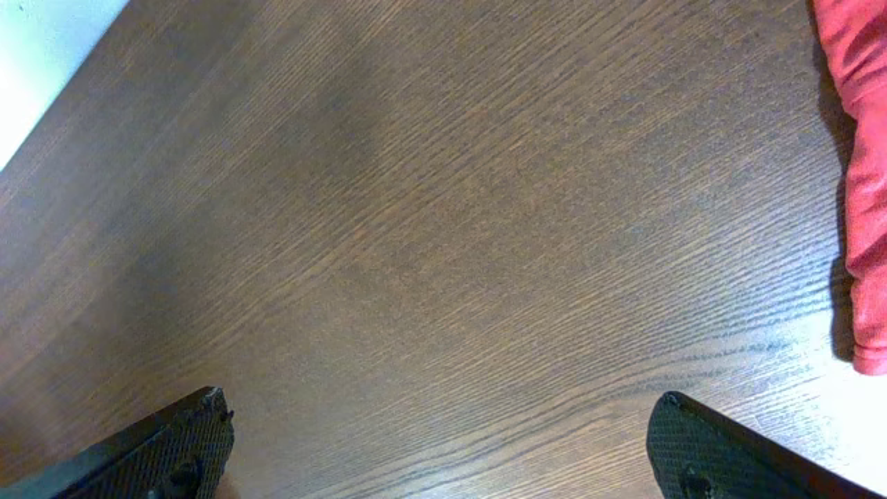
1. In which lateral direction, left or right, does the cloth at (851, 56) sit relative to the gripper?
Right, I think.
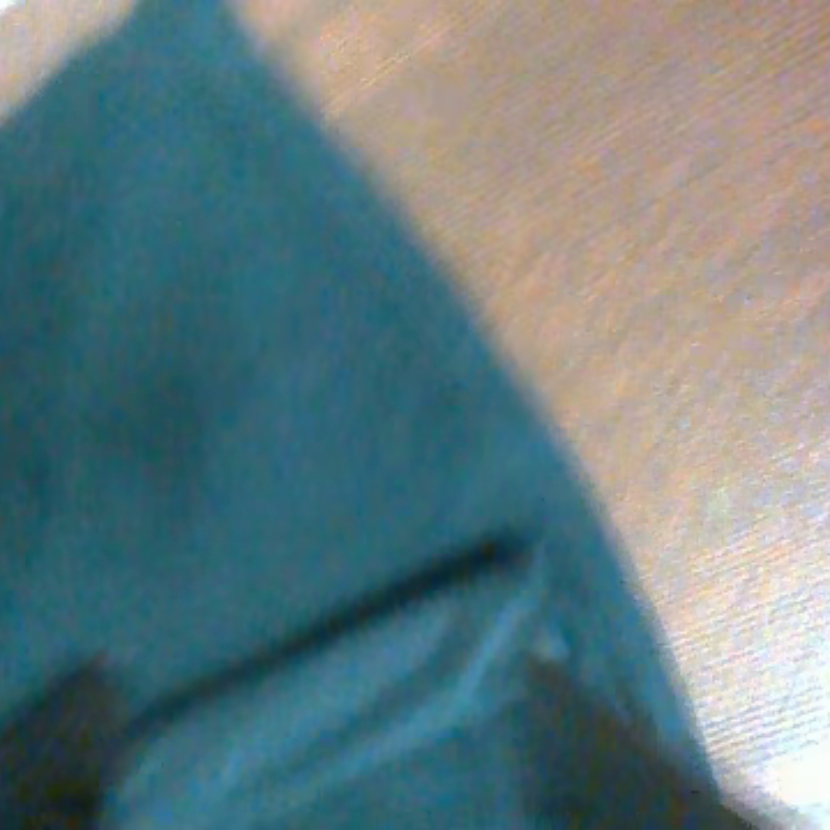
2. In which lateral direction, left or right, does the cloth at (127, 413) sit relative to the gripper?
Left, I think.
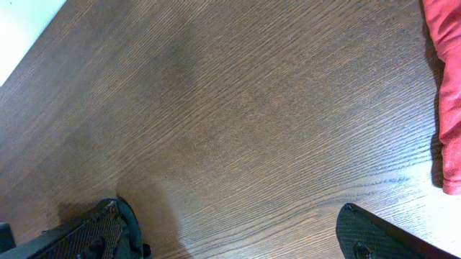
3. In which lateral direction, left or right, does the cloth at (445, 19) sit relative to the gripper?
Right, I think.
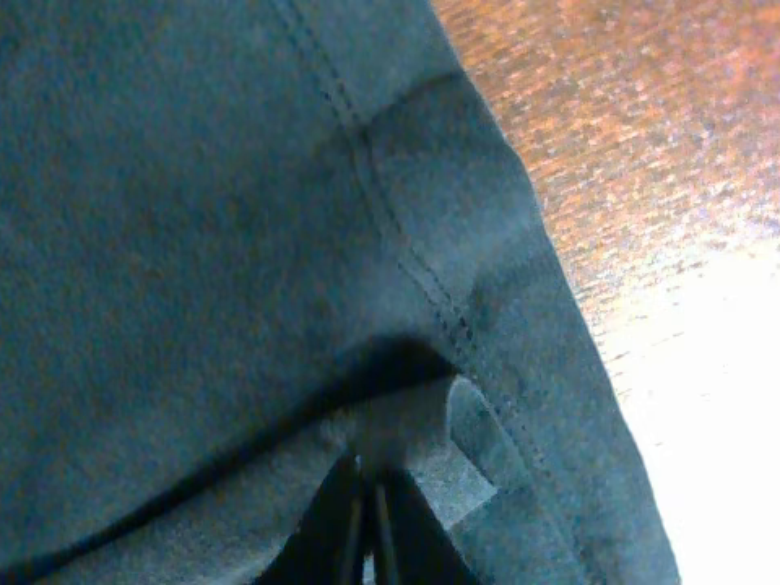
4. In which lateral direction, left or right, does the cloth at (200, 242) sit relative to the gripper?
Left, I think.
